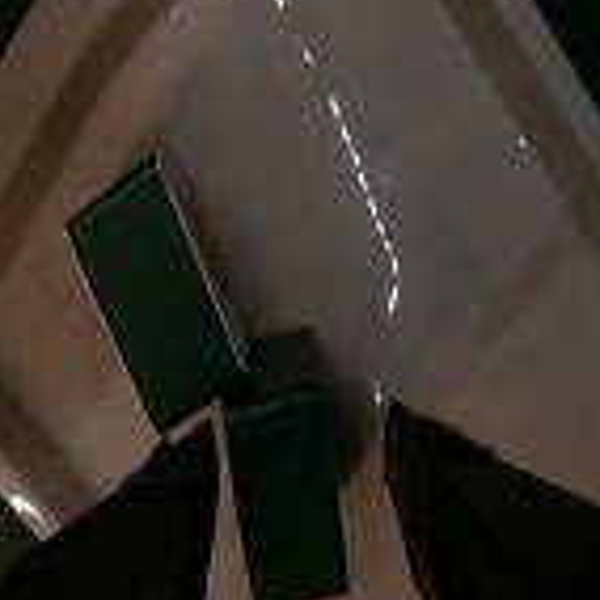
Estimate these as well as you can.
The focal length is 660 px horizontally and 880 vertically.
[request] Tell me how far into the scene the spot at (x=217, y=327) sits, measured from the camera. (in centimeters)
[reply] 12.5 cm
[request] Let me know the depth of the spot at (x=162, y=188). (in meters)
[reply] 0.121 m
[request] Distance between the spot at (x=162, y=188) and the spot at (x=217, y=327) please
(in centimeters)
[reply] 2.2 cm
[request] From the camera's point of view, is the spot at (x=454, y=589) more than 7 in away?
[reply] nope
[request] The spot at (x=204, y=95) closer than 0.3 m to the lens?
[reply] yep
